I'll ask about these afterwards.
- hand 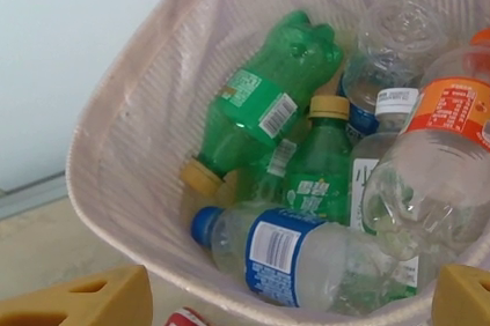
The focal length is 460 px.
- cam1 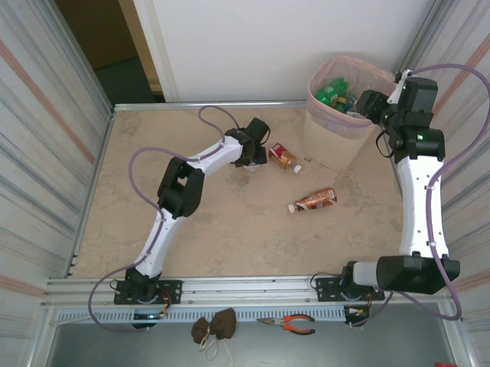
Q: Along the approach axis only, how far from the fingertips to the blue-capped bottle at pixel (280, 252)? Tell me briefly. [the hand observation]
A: 138 millimetres forward.
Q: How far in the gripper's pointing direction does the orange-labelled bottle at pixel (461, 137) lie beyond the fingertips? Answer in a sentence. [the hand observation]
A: I'd say 126 millimetres.
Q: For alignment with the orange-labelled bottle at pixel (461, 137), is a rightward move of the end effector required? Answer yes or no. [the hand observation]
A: yes
